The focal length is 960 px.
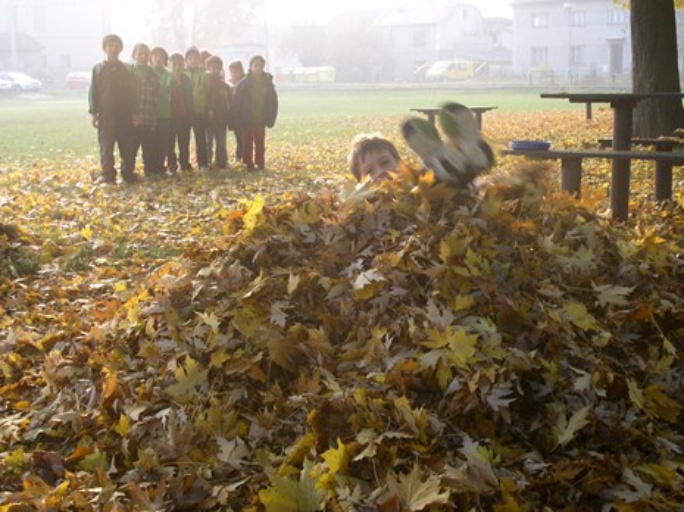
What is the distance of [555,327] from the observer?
3645 mm

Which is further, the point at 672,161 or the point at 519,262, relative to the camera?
the point at 672,161

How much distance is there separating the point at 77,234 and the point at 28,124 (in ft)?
67.6

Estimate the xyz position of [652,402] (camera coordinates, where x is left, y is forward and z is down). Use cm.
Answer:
(-117, 356, 55)

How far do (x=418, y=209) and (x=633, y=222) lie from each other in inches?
176

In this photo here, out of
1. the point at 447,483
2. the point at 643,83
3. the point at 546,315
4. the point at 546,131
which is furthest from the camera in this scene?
the point at 546,131

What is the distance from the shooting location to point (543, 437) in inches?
132

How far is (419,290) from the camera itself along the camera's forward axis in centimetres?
388

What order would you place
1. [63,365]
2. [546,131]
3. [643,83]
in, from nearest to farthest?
[63,365] → [643,83] → [546,131]

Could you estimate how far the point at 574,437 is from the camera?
131 inches

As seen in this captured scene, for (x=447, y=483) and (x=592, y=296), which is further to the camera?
(x=592, y=296)

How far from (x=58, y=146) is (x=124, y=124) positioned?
769 cm

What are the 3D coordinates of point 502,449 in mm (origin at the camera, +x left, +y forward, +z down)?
(-549, 3261, 662)

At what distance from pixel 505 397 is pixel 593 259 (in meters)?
0.99

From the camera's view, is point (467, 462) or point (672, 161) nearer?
point (467, 462)

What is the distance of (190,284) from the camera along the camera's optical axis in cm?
463

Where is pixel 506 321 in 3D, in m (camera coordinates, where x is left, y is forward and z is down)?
(-0.64, 3.71, 0.25)

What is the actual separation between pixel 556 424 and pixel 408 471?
59 cm

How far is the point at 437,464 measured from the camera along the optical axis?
3135 mm

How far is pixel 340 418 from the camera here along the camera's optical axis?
11.4 ft

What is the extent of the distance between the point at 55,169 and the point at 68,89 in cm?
4809

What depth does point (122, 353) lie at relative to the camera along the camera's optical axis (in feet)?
14.6

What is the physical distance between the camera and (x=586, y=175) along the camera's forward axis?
11.5m
